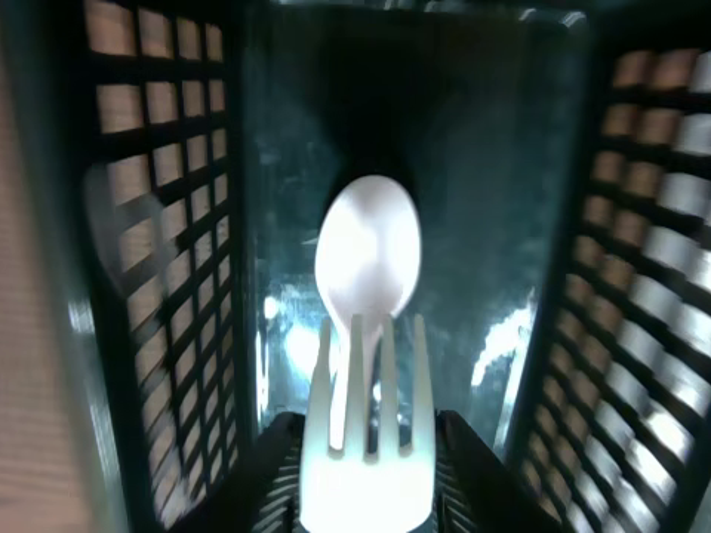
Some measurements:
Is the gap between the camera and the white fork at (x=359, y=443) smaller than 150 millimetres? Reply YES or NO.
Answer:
YES
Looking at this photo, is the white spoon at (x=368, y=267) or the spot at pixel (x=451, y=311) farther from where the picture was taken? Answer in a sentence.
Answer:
I'd go with the spot at pixel (x=451, y=311).
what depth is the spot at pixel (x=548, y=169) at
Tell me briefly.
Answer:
149 millimetres from the camera.
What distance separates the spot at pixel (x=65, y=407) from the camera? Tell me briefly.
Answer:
Estimated at 192 millimetres.
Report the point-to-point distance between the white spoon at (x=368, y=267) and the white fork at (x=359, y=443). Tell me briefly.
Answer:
approx 63 millimetres
